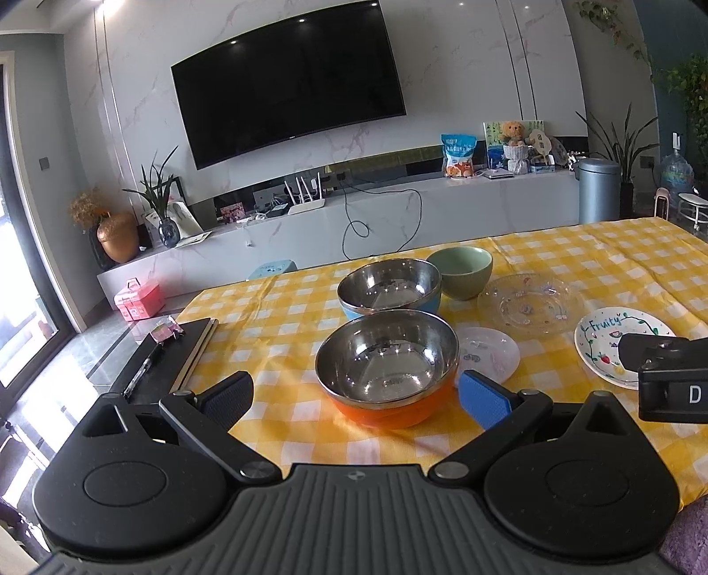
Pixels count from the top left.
**Is the spot at column 134, row 243 farther from the camera than the spot at column 272, row 53?**
yes

**distance from camera to the orange-sided steel bowl near column 386, row 369, in m? Just the number.**
0.31

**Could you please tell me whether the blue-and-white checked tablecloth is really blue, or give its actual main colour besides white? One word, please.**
Yellow

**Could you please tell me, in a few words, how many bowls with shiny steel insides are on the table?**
Two steel bowls

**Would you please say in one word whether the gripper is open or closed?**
Open

**For the log: distance between the orange-sided steel bowl near column 386, row 369 and the spot at column 509, row 43, in m? Just the number.**
1.88

